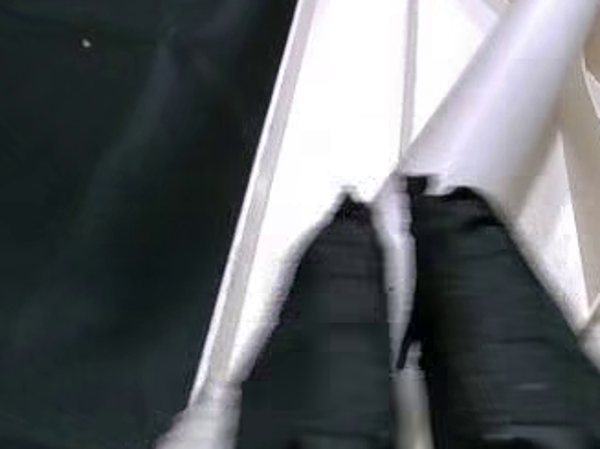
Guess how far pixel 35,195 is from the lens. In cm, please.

29.8 centimeters

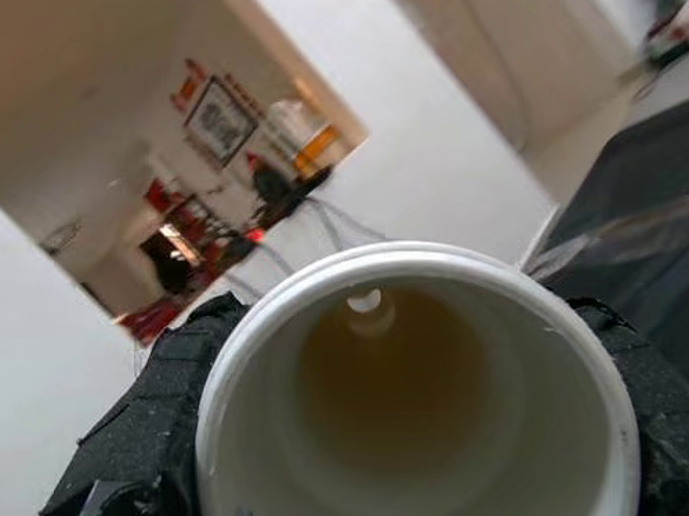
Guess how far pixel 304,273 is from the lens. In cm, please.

6.2 centimeters

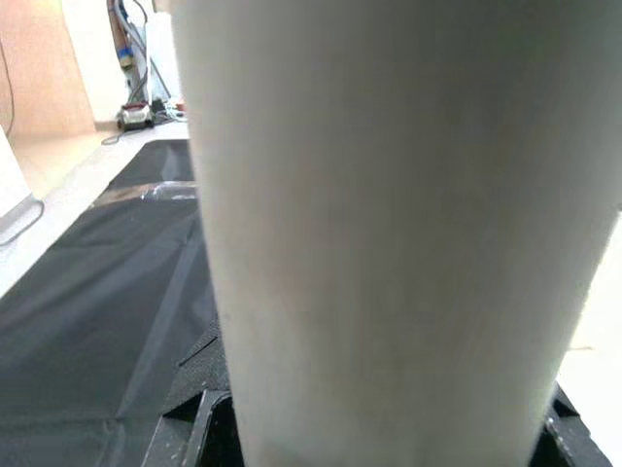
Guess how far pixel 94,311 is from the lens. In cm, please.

34.1 centimeters

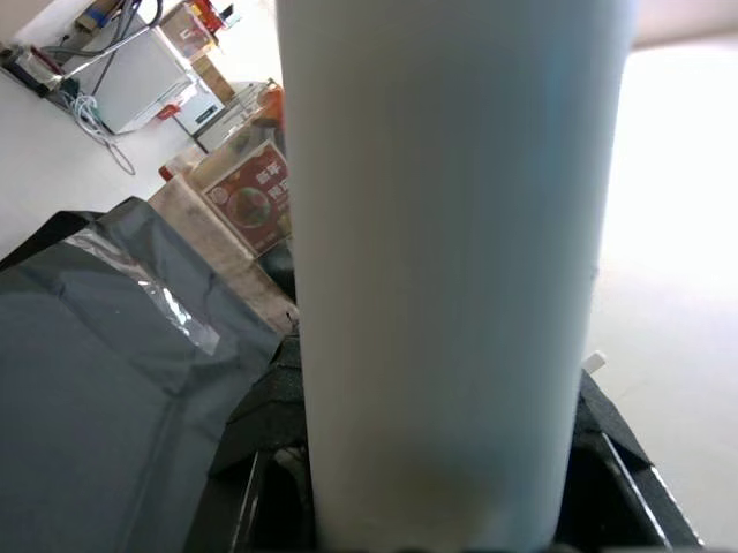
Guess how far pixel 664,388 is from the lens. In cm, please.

88.9 centimeters

